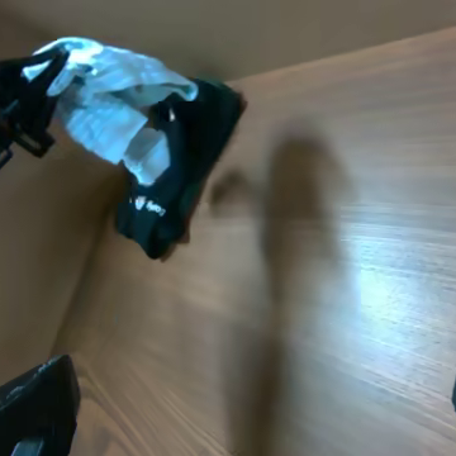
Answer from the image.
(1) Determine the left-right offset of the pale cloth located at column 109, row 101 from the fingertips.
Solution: The side offset from the fingertips to the pale cloth located at column 109, row 101 works out to 18.2 cm left.
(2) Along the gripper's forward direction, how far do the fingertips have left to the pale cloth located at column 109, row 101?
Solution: The approach-axis offset between the TCP and the pale cloth located at column 109, row 101 is 38.4 cm.
